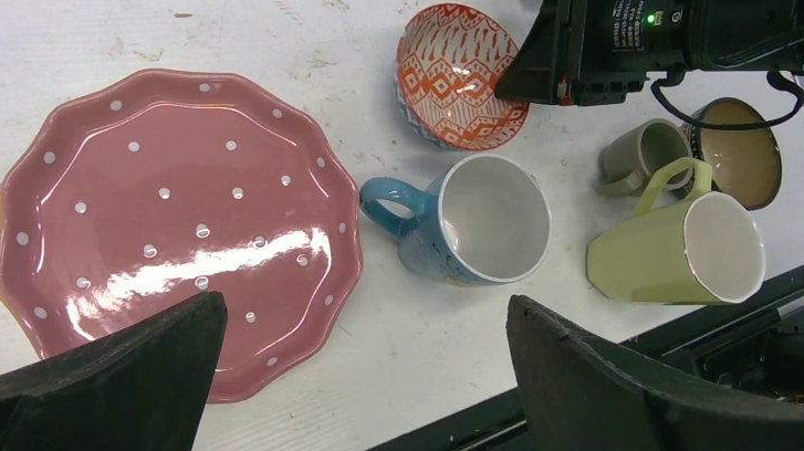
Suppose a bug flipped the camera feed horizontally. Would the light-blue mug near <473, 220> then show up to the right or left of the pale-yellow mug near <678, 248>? right
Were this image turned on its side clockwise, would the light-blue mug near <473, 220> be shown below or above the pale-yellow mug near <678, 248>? above
